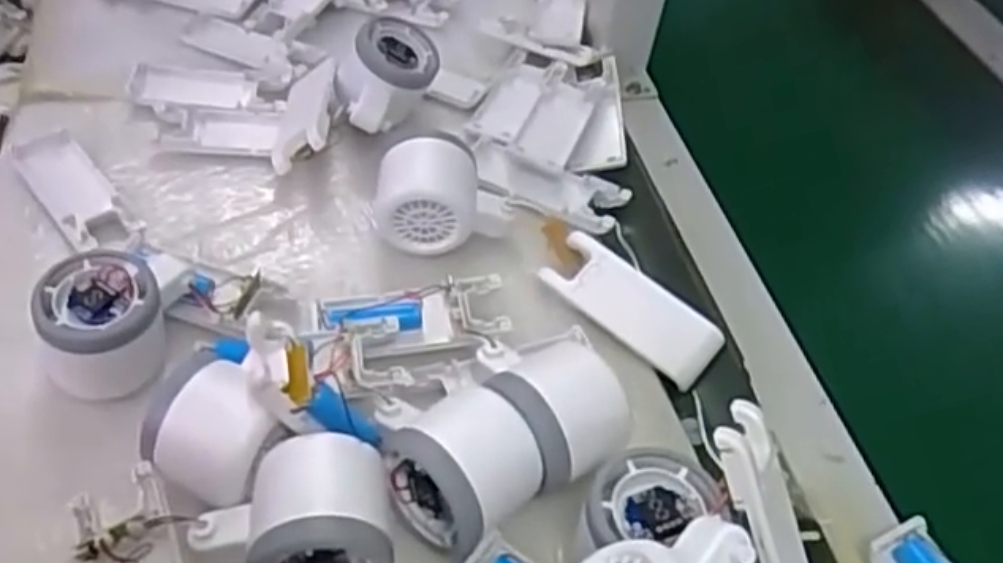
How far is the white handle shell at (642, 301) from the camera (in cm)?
52.1
